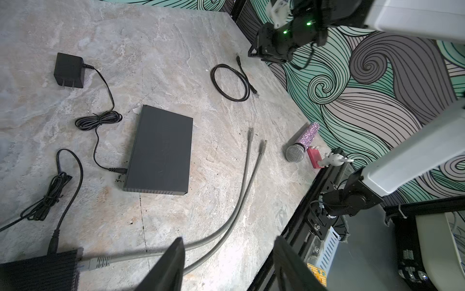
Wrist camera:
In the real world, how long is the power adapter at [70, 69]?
5.5 centimetres
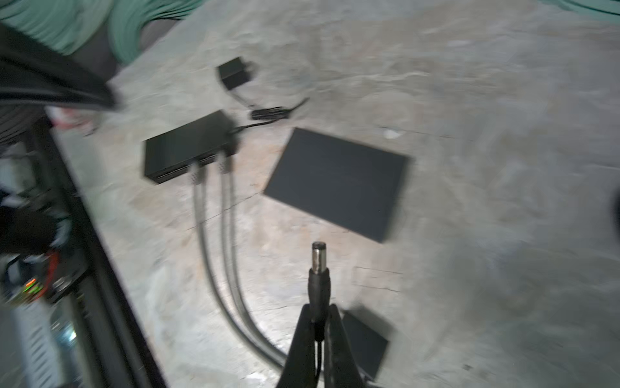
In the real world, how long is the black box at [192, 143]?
14.4 centimetres
